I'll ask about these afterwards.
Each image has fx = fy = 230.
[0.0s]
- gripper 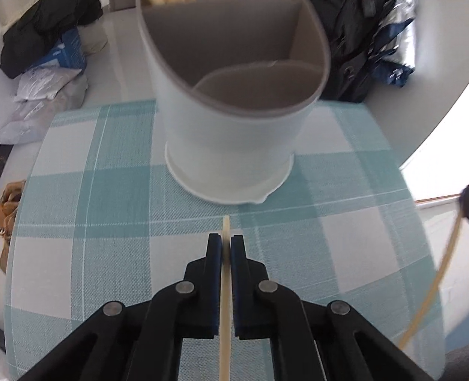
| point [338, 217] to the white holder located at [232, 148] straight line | 0.135 meters |
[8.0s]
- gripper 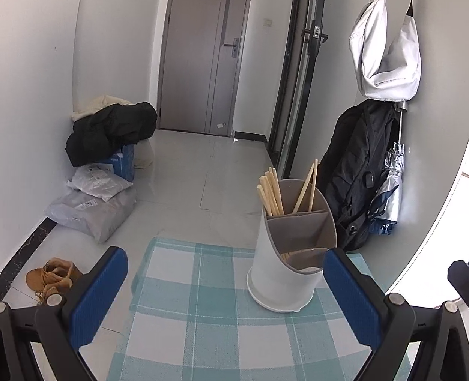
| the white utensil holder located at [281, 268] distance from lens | 0.276 meters |
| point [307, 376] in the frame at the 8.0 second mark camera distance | 0.225 meters |
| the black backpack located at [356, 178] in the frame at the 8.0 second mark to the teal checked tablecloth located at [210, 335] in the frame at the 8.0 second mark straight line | 0.462 meters |
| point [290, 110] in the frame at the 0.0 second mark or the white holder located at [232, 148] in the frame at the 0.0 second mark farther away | the white holder located at [232, 148] in the frame at the 0.0 second mark |
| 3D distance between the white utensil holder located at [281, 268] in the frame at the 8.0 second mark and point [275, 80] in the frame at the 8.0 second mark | 2.366 meters |
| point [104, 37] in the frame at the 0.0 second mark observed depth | 1.119 meters |
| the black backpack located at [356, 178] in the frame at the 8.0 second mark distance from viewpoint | 0.505 meters |
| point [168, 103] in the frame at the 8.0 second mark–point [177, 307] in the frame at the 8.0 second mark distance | 2.451 meters |
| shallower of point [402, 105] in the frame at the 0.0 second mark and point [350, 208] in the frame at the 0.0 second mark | point [350, 208] in the frame at the 0.0 second mark |
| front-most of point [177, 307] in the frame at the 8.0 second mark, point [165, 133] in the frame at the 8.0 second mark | point [177, 307] in the frame at the 8.0 second mark |
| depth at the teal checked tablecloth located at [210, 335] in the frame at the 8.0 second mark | 0.274 meters |
